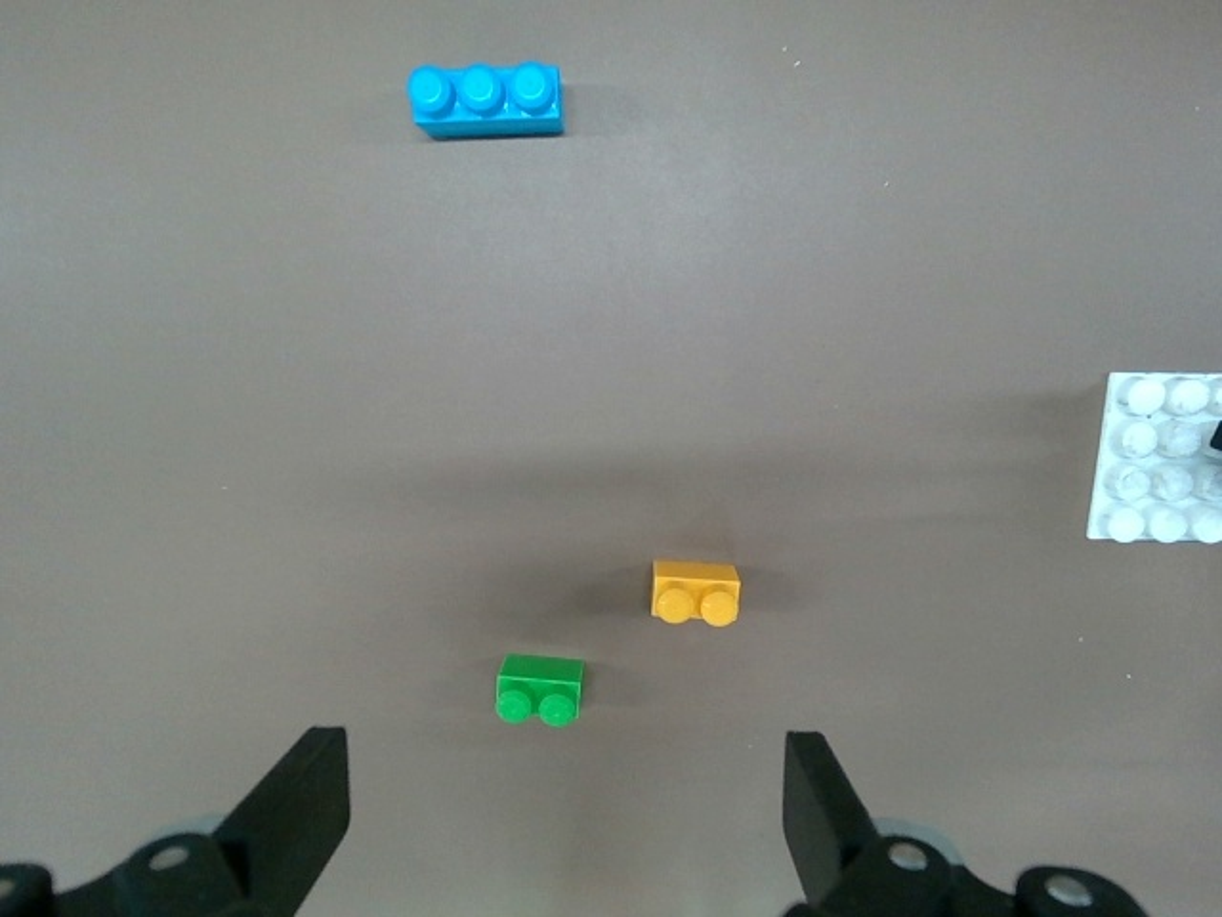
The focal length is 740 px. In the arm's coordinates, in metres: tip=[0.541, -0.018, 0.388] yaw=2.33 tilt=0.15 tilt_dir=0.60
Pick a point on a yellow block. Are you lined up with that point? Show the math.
Yellow block: at (690, 591)
Where the gripper would land: (615, 426)
Error right in the picture ≈ 0.052 m
Error up in the picture ≈ -0.113 m
Picture right, in the arm's axes = (cos(yaw), sin(yaw)) = (cos(2.33), sin(2.33)) = (-0.688, 0.725)
Picture up, in the arm's axes = (-sin(yaw), cos(yaw)) = (-0.725, -0.688)
Move = error right × picture right + error up × picture up = 0.052 × (-0.688, 0.725) + (-0.113) × (-0.725, -0.688) = (0.046, 0.115) m
Goal = tip + move = (0.541, -0.018) + (0.046, 0.115) = (0.587, 0.097) m
Length of the move = √(0.046² + 0.115²) = 0.124 m
Lined up (within 0.02 m)? 0.124 ≥ 0.02, so no
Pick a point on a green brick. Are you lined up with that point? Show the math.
Green brick: at (537, 686)
Where the gripper would land: (615, 426)
Error right in the picture ≈ -0.062 m
Error up in the picture ≈ -0.188 m
Picture right, in the arm's axes = (cos(yaw), sin(yaw)) = (cos(2.33), sin(2.33)) = (-0.688, 0.725)
Picture up, in the arm's axes = (-sin(yaw), cos(yaw)) = (-0.725, -0.688)
Move = error right × picture right + error up × picture up = -0.062 × (-0.688, 0.725) + (-0.188) × (-0.725, -0.688) = (0.179, 0.084) m
Goal = tip + move = (0.541, -0.018) + (0.179, 0.084) = (0.720, 0.066) m
Length of the move = √(0.179² + 0.084²) = 0.198 m
Lined up (within 0.02 m)? 0.198 ≥ 0.02, so no
